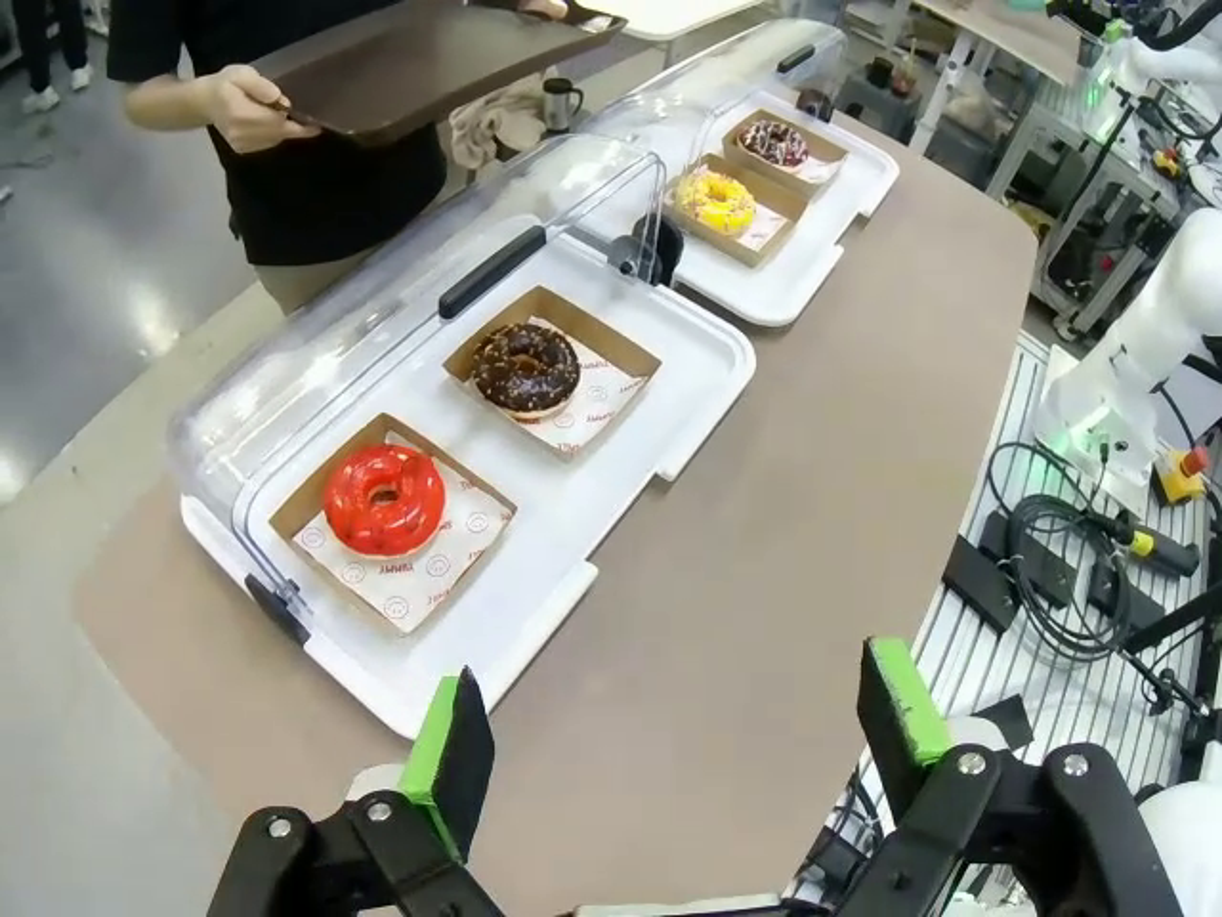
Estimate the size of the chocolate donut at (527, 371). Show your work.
Real span ≈ 8.9 cm
Edges: (481, 393), (572, 347)
Apparent span = √((572 - 481)² + (393 - 347)²) = 102 px
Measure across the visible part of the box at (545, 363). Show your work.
Real span ≈ 14.2 cm
Edges: (487, 322), (619, 416)
Apparent span = √((619 - 487)² + (416 - 322)²) = 162 px
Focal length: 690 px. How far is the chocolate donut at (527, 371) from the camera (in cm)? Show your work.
Depth = focal length · real span / apparent span = 690 · 8.9 / 102 = 60.2 cm
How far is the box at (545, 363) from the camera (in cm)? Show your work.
Depth = focal length · real span / apparent span = 690 · 14.2 / 162 = 60.5 cm
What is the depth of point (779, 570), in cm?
54.3
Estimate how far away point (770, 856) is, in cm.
42.7
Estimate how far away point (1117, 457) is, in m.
0.812
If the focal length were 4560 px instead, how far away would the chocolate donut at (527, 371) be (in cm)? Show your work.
Depth = focal length · real span / apparent span = 4560 · 8.9 / 102 = 397.9 cm
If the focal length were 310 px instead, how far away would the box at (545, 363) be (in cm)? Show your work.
Depth = focal length · real span / apparent span = 310 · 14.2 / 162 = 27.2 cm
